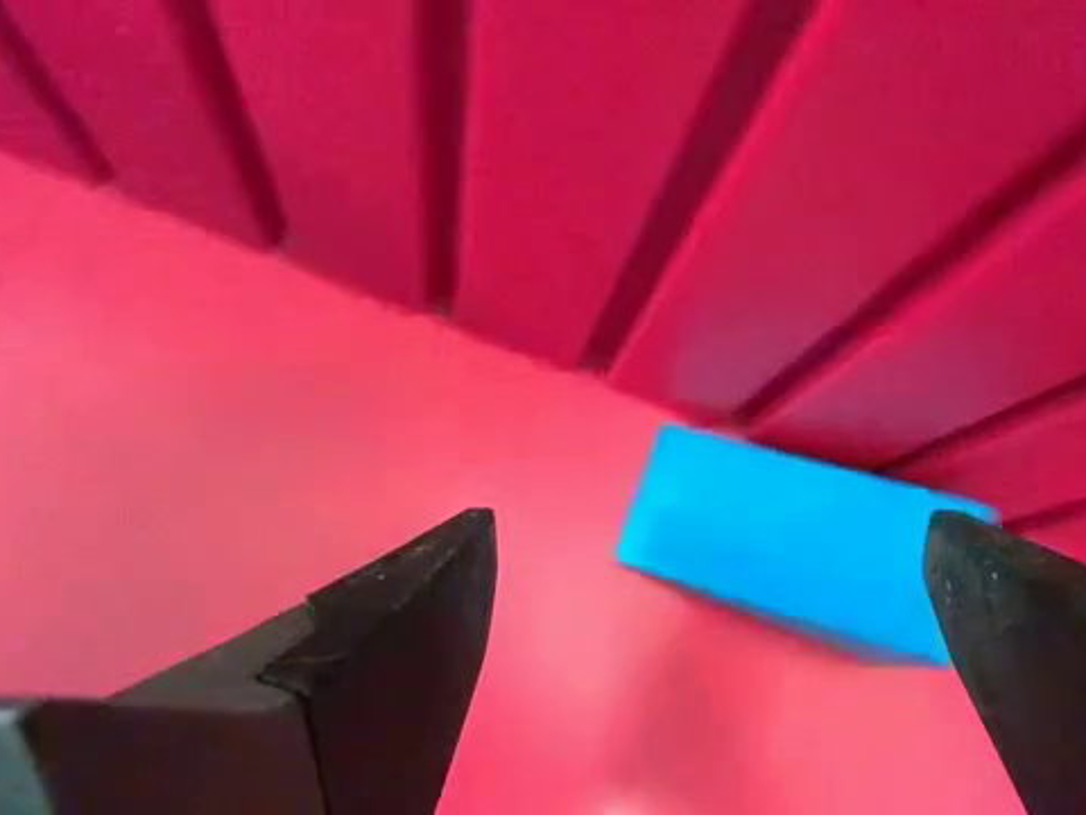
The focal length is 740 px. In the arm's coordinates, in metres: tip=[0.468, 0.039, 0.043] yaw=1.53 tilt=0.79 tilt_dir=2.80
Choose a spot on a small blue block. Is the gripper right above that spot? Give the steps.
Small blue block: at (783, 533)
Where the gripper would land: (648, 581)
Error right in the image ≈ 0.023 m
Error up in the image ≈ 0.008 m
Image right, in the arm's axes = (cos(yaw), sin(yaw)) = (cos(1.53), sin(1.53)) = (0.041, 0.999)
Image up, in the arm's axes = (-sin(yaw), cos(yaw)) = (-0.999, 0.041)
Move = error right * image right + error up * image up = 0.023 * (0.041, 0.999) + 0.008 * (-0.999, 0.041) = (-0.007, 0.023) m
New position = tip + move = (0.468, 0.039) + (-0.007, 0.023) = (0.461, 0.062) m
Length of the move = sqrt((-0.007)^2 + 0.023^2) = 0.024 m
Lined up (within 0.02 m)? 0.024 >= 0.02, so no
